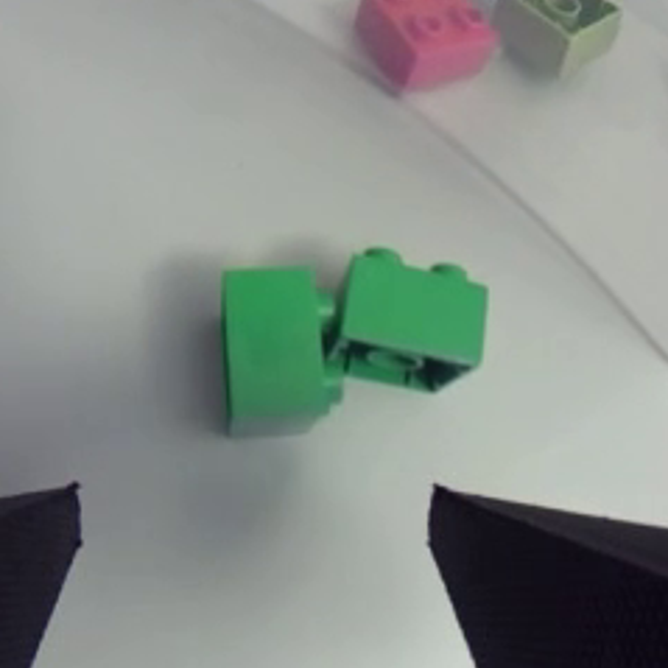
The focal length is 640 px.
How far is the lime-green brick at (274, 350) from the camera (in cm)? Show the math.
Physical size: about 2.0 cm
Opposite edges: (223, 354), (324, 348)
Size in the image = sqrt((324 - 223)^2 + (354 - 348)^2) = 101 px
Depth = focal length * physical size / size in the image = 640 * 2.0 / 101 = 12.7 cm
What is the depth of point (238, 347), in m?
0.13
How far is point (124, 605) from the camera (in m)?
0.14
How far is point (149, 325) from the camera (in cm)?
15.9
